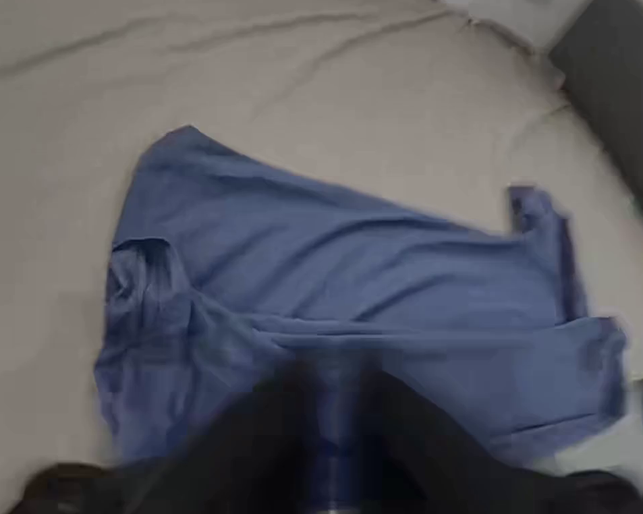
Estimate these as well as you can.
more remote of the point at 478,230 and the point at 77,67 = point at 478,230
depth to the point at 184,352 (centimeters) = 22.0
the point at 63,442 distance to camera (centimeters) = 19.4
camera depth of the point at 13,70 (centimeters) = 27.6
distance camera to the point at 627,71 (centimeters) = 92.1
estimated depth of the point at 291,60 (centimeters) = 47.7
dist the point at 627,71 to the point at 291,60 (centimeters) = 122.8
